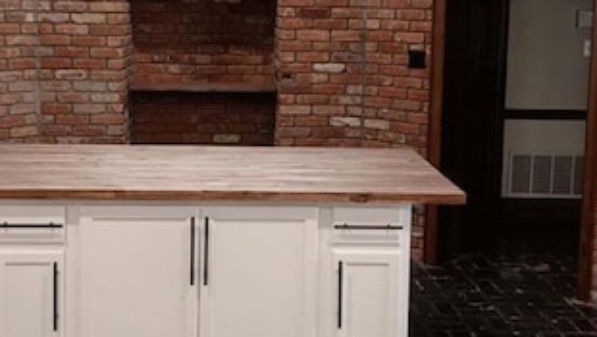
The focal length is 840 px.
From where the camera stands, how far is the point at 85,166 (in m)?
3.42

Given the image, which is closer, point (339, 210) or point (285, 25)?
point (339, 210)

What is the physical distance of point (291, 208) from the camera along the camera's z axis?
3.18 m

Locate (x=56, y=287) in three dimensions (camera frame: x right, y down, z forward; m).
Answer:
(-0.91, 0.44, 3.16)

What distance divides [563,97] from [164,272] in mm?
4160

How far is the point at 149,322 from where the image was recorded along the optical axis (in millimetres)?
3239

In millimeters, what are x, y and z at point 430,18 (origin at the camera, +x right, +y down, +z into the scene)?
(819, -934, 5173)

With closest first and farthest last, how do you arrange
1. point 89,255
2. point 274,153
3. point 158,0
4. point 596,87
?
point 89,255, point 274,153, point 596,87, point 158,0

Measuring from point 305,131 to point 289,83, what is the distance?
33cm

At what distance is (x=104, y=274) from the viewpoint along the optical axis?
3179 mm

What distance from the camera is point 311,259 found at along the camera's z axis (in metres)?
3.21

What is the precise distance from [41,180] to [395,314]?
143cm

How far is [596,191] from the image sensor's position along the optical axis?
473 centimetres

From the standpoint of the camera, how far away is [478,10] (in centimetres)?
576

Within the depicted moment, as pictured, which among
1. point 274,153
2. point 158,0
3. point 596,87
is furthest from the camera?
point 158,0

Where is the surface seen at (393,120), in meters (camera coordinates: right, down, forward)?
(0.61, -0.31, 5.36)

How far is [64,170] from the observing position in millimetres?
3324

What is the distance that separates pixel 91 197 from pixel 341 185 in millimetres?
931

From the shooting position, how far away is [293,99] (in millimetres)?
5459

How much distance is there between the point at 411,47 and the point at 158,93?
1.80m

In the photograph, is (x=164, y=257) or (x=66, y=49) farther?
(x=66, y=49)

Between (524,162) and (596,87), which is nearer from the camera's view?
(596,87)

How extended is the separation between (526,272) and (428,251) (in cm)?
62
